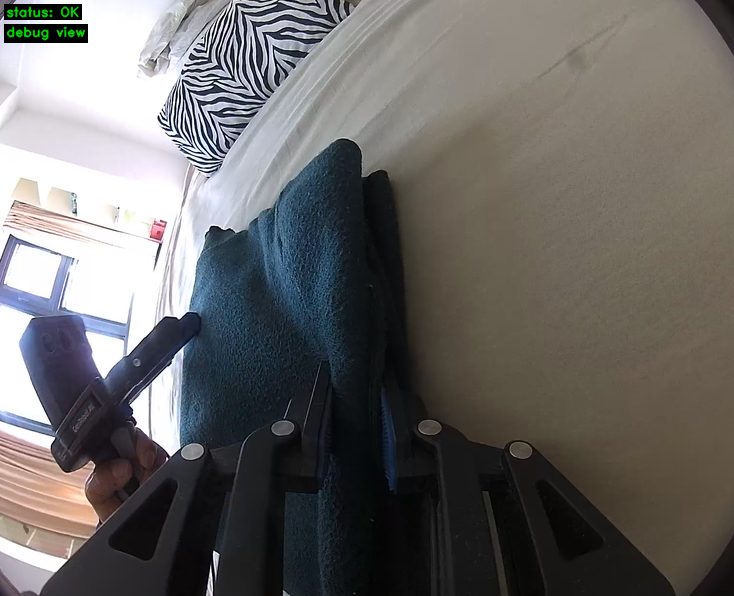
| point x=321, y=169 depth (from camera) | 15.5 cm |
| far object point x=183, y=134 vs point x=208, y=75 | point x=183, y=134 |
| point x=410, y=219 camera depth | 16.0 cm |
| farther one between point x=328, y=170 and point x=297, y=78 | point x=297, y=78 |
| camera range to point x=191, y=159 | 68.2 cm |
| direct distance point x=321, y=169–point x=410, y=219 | 5.7 cm |
